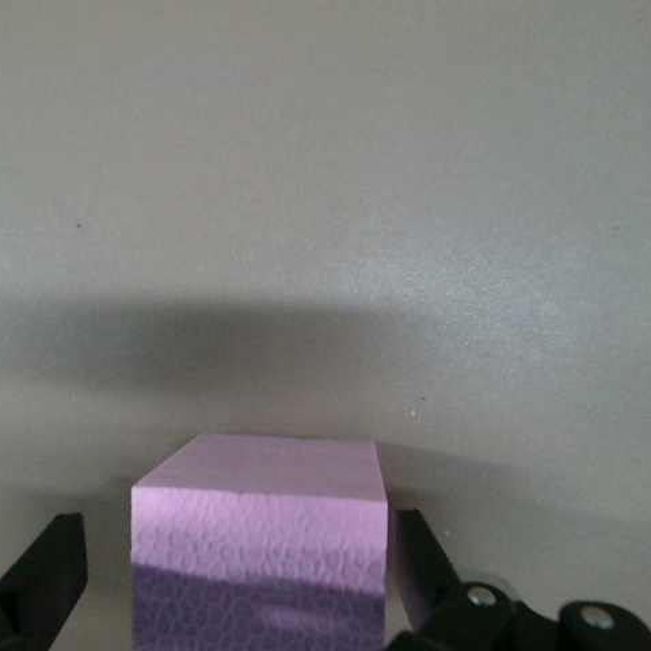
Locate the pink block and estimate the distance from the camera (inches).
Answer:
(261,535), 4.8 inches
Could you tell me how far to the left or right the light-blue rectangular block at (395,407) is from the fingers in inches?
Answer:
I don't see any light-blue rectangular block in this image.
